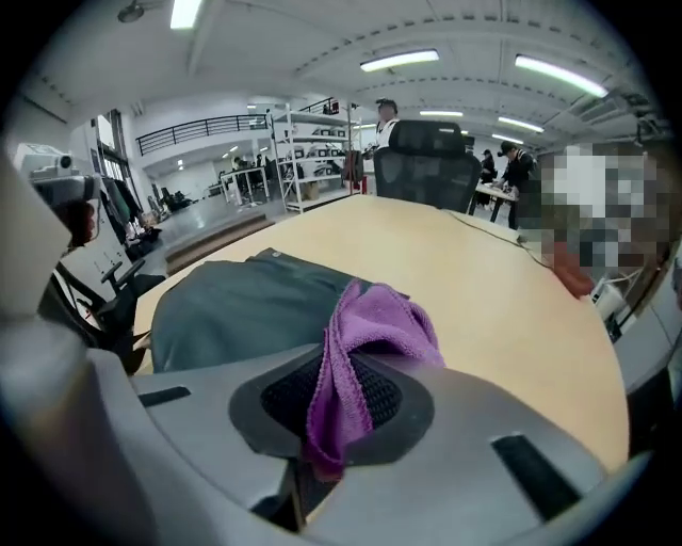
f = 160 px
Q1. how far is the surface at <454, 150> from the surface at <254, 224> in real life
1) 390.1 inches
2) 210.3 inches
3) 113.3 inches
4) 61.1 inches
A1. 3)

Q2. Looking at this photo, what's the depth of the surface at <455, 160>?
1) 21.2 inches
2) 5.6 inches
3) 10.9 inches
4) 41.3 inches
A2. 1)

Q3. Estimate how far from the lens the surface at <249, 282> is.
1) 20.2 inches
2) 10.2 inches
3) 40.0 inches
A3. 2)

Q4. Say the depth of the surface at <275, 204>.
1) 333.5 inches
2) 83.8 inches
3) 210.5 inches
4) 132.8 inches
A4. 4)

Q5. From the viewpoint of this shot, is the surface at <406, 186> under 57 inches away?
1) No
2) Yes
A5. 2)

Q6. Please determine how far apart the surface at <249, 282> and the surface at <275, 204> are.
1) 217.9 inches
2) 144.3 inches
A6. 2)

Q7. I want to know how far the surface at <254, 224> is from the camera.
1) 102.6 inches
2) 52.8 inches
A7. 1)

